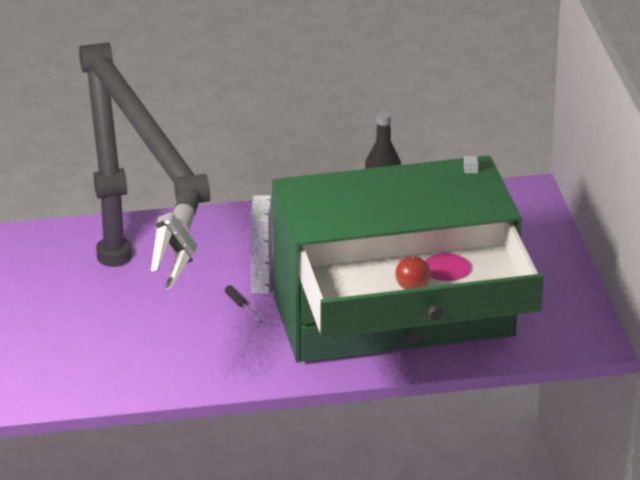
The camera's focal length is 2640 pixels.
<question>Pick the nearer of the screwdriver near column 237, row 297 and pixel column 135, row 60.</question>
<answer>The screwdriver near column 237, row 297.</answer>
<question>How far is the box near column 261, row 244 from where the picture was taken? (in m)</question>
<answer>~5.41 m.</answer>
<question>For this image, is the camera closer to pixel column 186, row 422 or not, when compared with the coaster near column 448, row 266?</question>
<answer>No.</answer>
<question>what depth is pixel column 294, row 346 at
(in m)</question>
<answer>~5.27 m.</answer>
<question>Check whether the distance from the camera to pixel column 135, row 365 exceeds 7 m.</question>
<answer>No.</answer>
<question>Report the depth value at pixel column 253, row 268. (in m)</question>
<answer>~5.44 m.</answer>
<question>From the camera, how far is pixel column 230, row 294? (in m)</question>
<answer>~5.45 m.</answer>
